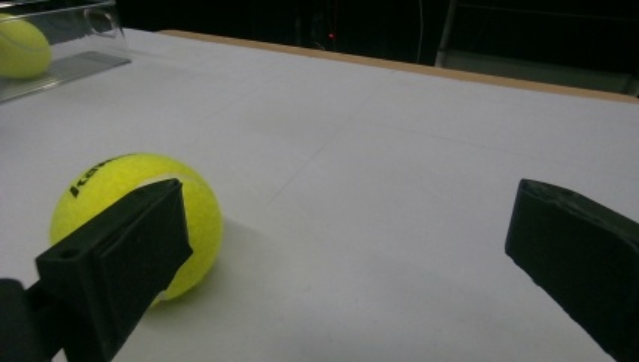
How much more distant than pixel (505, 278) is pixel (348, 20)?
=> About 1.58 meters
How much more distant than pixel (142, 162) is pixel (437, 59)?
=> About 1.41 meters
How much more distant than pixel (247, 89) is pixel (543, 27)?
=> About 0.98 meters
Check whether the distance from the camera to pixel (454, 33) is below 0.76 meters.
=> No
